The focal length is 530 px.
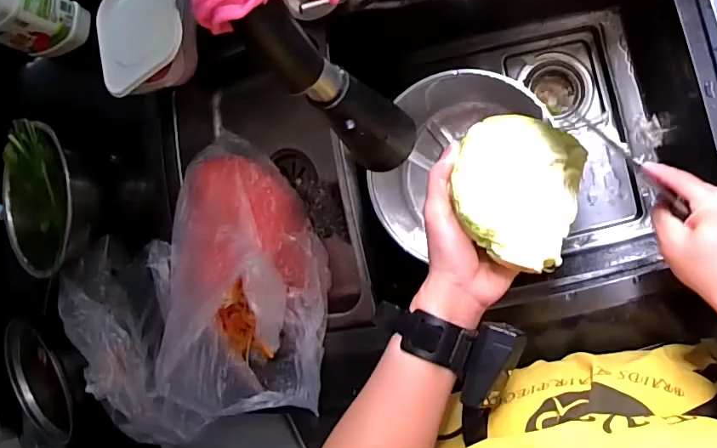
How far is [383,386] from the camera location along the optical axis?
1.314 ft

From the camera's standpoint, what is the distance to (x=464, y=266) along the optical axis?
0.404 m

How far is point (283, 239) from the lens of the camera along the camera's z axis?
56.1 centimetres

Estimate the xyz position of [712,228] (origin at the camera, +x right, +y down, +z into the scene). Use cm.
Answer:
(25.1, 1.3, 31.7)

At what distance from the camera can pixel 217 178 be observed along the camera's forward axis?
23.31 inches

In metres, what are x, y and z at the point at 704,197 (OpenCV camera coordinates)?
(0.249, -0.011, 0.323)

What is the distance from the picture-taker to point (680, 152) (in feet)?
1.905

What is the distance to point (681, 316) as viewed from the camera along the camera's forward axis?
455 mm

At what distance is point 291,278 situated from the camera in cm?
57.6

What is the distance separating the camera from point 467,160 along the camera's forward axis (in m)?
0.401

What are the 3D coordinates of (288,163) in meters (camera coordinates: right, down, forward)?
(-0.096, -0.076, 0.708)

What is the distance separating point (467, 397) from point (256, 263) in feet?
0.761

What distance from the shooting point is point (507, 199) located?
1.281ft
